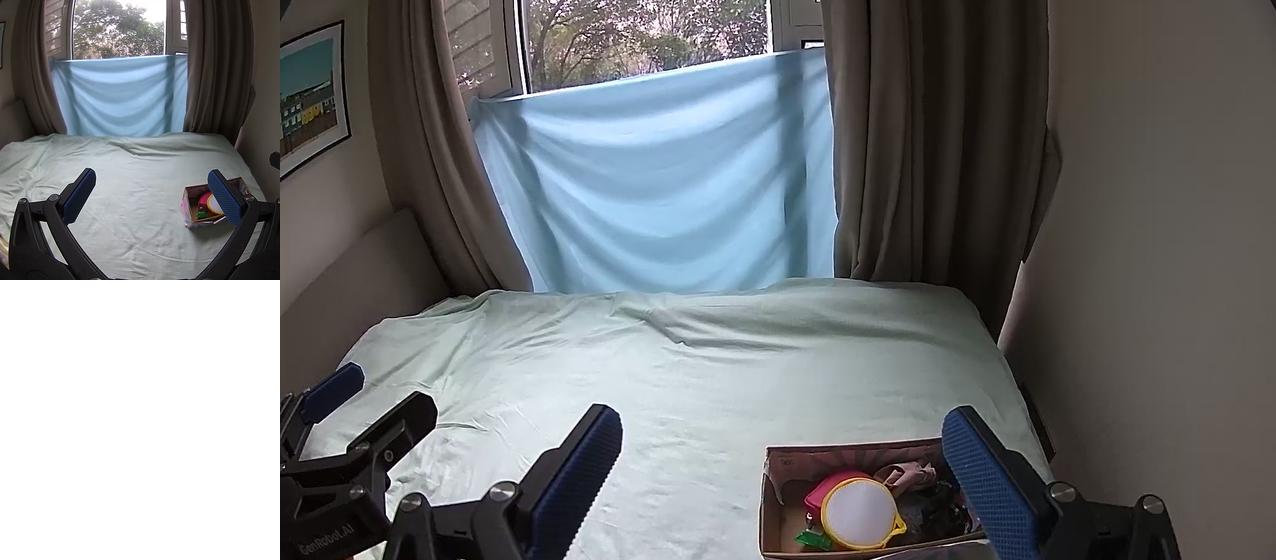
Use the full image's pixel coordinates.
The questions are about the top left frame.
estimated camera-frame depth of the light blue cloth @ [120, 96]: 110.0 cm
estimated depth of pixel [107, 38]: 86.7 cm
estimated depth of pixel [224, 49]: 65.0 cm
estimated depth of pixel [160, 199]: 59.9 cm
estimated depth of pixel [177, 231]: 44.7 cm
